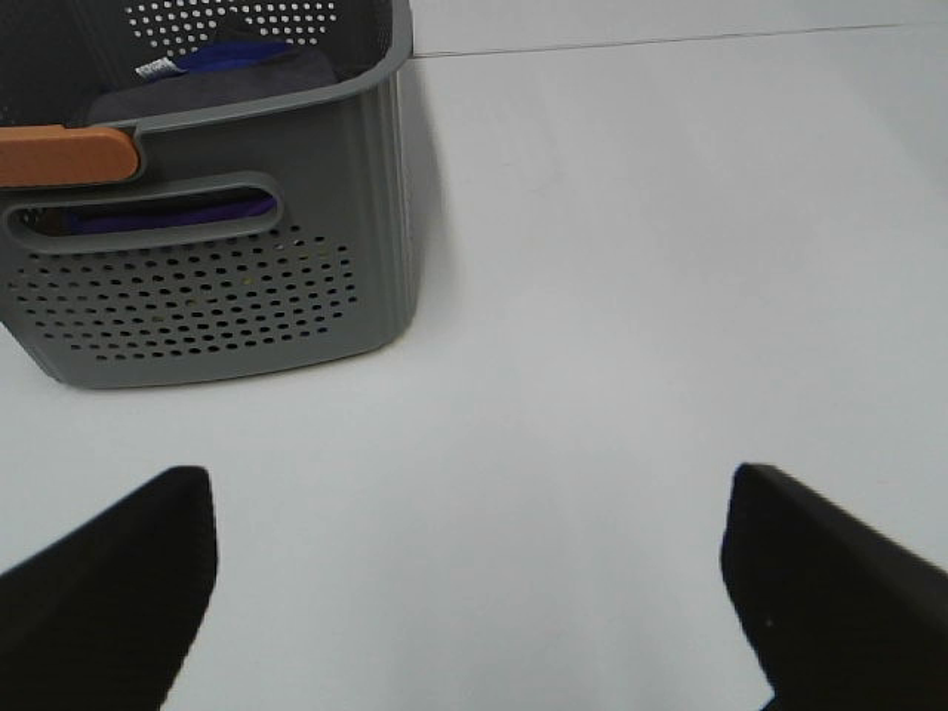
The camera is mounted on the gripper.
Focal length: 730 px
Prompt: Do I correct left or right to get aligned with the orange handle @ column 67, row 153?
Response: For the orange handle @ column 67, row 153, it's left.

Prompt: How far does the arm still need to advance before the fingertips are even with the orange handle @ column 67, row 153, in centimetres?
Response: Estimated 18.9 centimetres.

